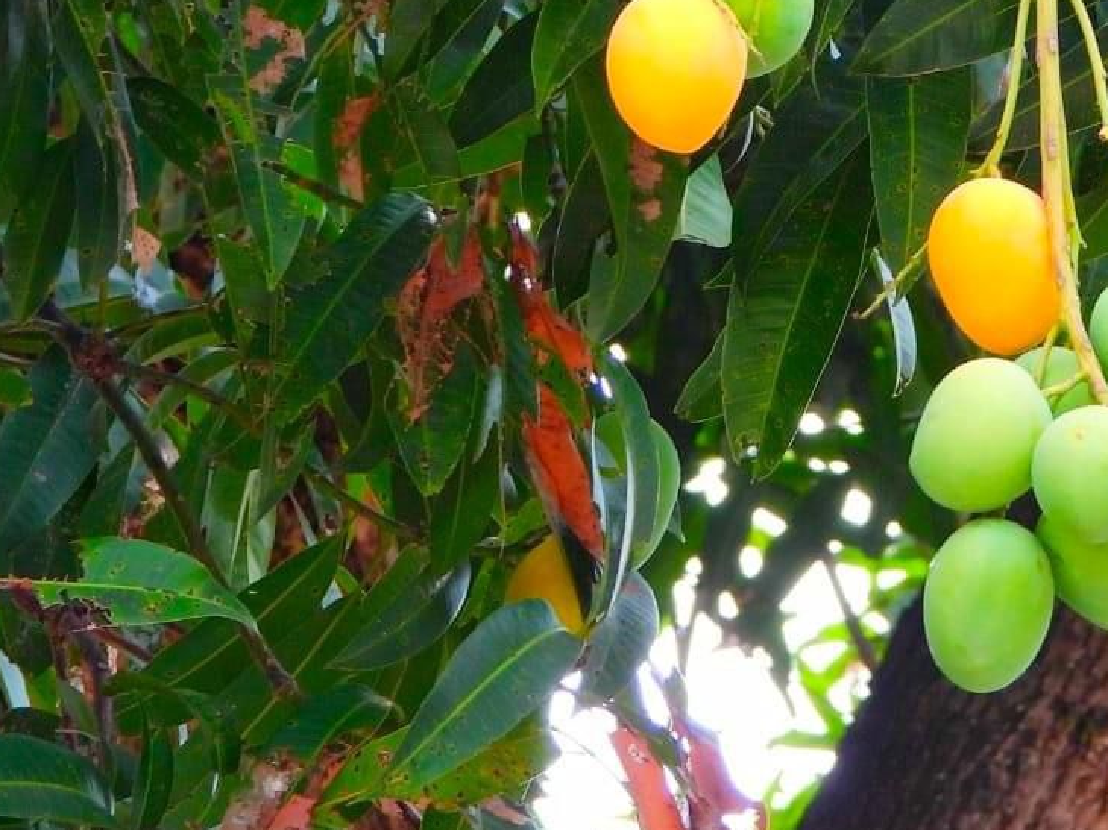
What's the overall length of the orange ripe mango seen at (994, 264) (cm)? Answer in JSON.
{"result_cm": 7.8}
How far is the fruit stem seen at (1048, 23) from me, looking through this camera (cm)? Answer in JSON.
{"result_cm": 176.9}
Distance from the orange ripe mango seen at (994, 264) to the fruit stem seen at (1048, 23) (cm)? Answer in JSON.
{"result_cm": 10.6}
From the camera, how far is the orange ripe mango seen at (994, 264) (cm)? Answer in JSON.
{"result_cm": 177.7}
